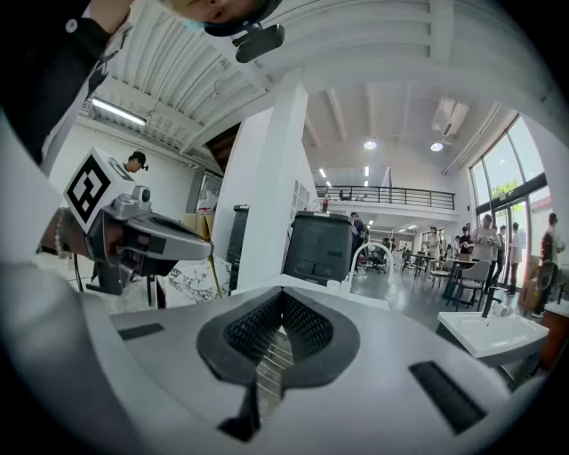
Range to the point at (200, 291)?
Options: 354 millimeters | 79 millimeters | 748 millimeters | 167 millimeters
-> 748 millimeters
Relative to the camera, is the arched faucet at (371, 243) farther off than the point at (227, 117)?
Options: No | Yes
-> No
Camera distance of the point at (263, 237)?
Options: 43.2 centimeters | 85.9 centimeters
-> 85.9 centimeters
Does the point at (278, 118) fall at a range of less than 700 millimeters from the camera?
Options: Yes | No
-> No
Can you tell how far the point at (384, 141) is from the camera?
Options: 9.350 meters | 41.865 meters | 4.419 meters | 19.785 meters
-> 4.419 meters
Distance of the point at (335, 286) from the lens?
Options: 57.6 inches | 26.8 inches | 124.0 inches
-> 26.8 inches
